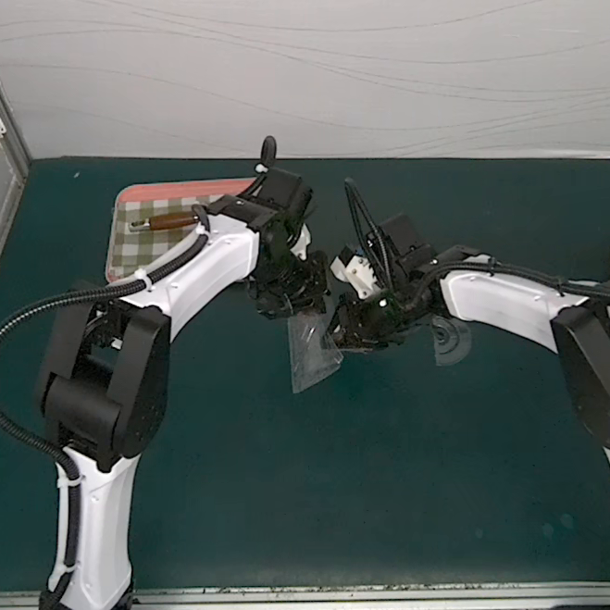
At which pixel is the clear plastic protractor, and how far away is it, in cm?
(452, 340), 101.2 cm
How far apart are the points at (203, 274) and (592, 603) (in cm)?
59.4
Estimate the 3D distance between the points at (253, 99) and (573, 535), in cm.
81.7
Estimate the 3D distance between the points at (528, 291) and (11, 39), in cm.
86.7
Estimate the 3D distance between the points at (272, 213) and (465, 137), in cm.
60.5
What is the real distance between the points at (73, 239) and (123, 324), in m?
0.615
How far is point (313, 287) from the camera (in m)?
0.856
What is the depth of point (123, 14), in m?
1.030
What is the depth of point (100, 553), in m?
0.607
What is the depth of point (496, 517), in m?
0.850
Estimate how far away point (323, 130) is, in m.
1.215
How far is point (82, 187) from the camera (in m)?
1.205
